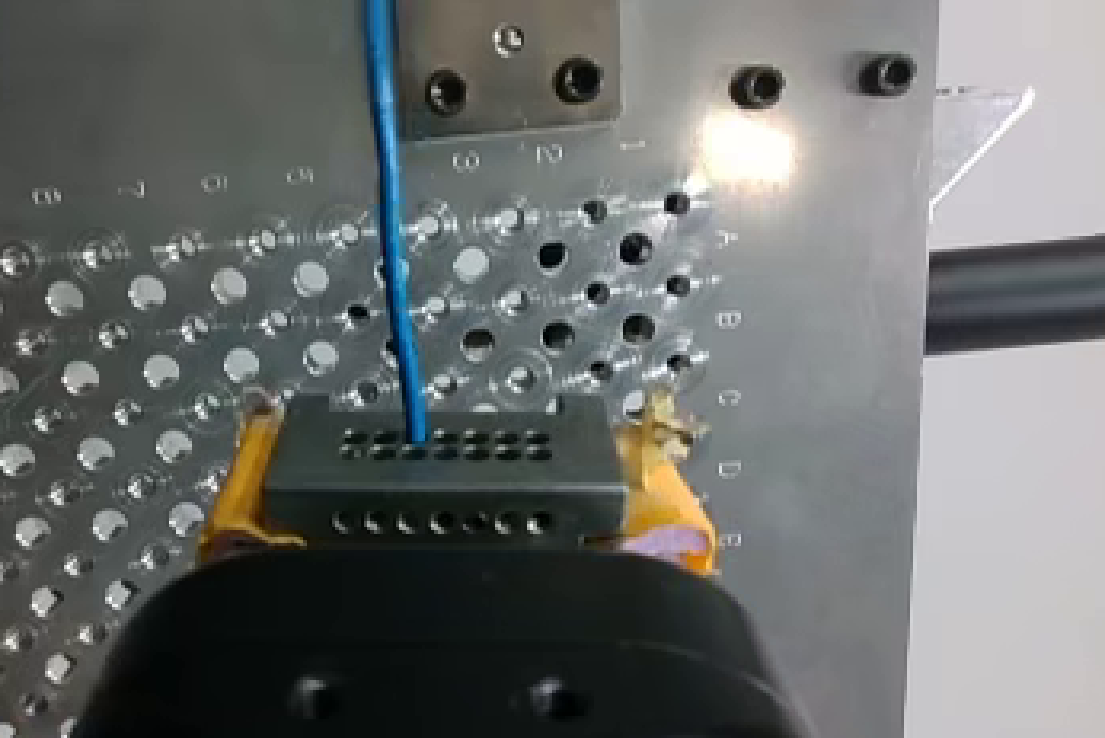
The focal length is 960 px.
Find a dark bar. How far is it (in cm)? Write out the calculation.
Pixel: (1029, 295)
Edges: (1018, 244), (1027, 342)
Apparent size = √((1027 − 1018)² + (342 − 244)²) = 98 px
Physical size ≈ 2.9 cm
Distance from the camera = focal length × physical size ÷ apparent size = 960 × 2.9 ÷ 98 = 28.4 cm
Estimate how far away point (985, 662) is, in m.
0.324
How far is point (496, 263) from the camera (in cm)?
24.8
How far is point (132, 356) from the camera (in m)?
0.245
